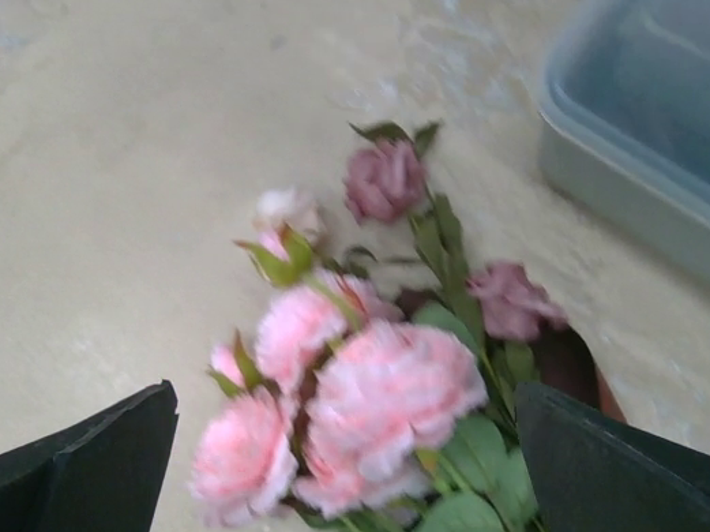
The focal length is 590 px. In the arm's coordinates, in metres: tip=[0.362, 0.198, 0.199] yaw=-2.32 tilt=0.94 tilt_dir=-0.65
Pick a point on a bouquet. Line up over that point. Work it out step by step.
Bouquet: at (361, 434)
Spot straight below the gripper: (378, 386)
Error right in the image ~ -0.007 m
Error up in the image ~ -0.019 m
Image right, in the arm's axes = (cos(yaw), sin(yaw)) = (cos(-2.32), sin(-2.32)) = (-0.681, -0.732)
Image up, in the arm's axes = (-sin(yaw), cos(yaw)) = (0.732, -0.681)
Move = error right * image right + error up * image up = -0.007 * (-0.681, -0.732) + (-0.019) * (0.732, -0.681) = (-0.009, 0.018) m
New position = tip + move = (0.362, 0.198) + (-0.009, 0.018) = (0.353, 0.216) m
Distance to move = sqrt((-0.009)**2 + 0.018**2) = 0.02012 m
Lined up to begin with (within 0.02 m)? 0.02012 >= 0.02, so no
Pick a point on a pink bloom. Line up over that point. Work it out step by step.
Pink bloom: at (518, 304)
Spot straight below the gripper: (378, 386)
Error right in the image ~ 0.062 m
Error up in the image ~ 0.036 m
Image right, in the arm's axes = (cos(yaw), sin(yaw)) = (cos(-2.32), sin(-2.32)) = (-0.681, -0.732)
Image up, in the arm's axes = (-sin(yaw), cos(yaw)) = (0.732, -0.681)
Move = error right * image right + error up * image up = 0.062 * (-0.681, -0.732) + 0.036 * (0.732, -0.681) = (-0.016, -0.070) m
New position = tip + move = (0.362, 0.198) + (-0.016, -0.070) = (0.346, 0.128) m
Distance to move = sqrt((-0.016)**2 + (-0.070)**2) = 0.072 m
Lined up to begin with (within 0.02 m)? 0.072 >= 0.02, so no
